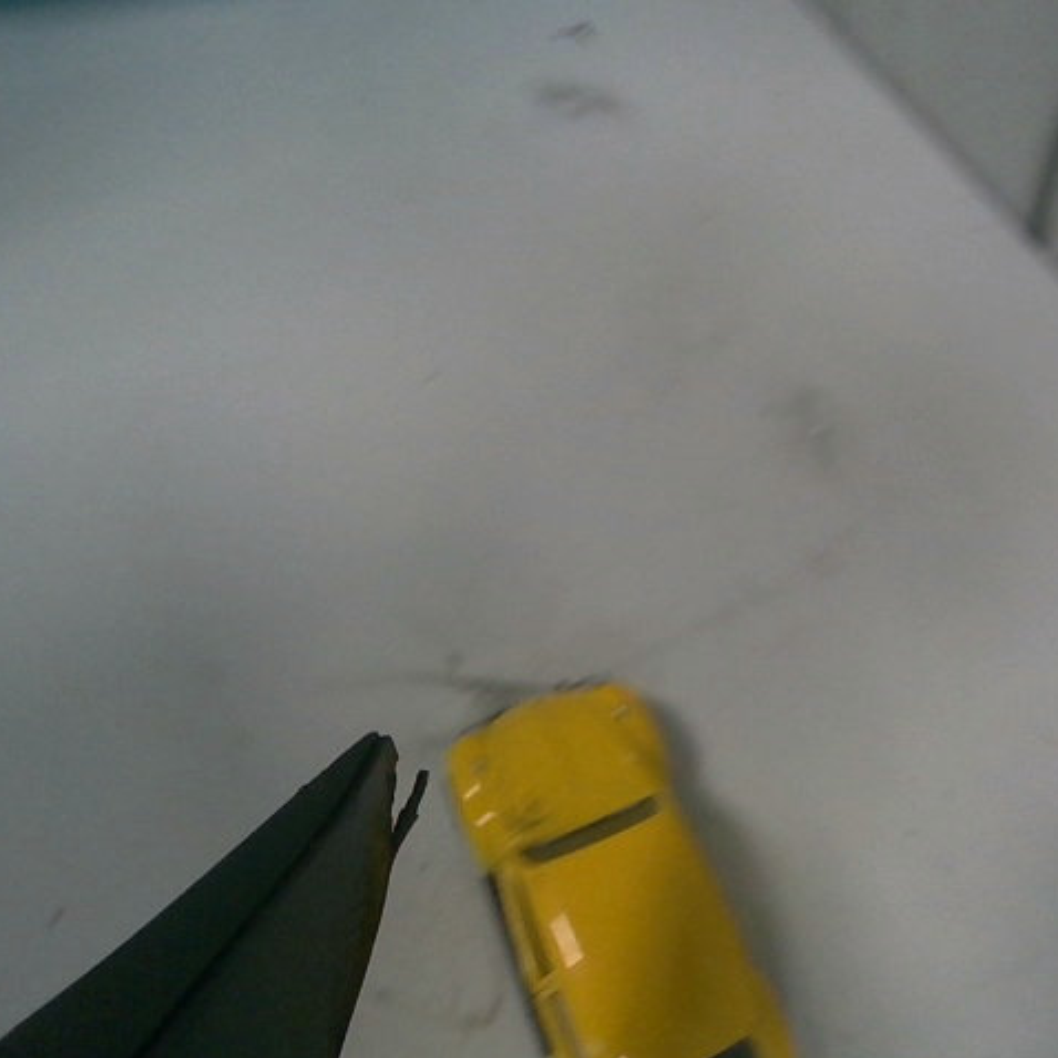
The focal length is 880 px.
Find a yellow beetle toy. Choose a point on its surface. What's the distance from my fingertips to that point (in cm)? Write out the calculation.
Where the fingertips would meet: at (716, 739), depth ≈ 10.0 cm
Yellow beetle toy: at (600, 886), depth ≈ 16.5 cm
Ahead = object depth - fingertip depth = 16.5 - 10.0 = 6.5 cm
Right of the fingertips ≈ -1.7 cm
Down from the fingertips ≈ 4.2 cm
Distance = √(ahead² + right² + down²) = √(6.5² + (-1.7)² + 4.2²) = 7.9 cm
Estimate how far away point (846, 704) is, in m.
0.229
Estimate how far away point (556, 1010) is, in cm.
15.9
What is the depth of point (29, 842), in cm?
19.3
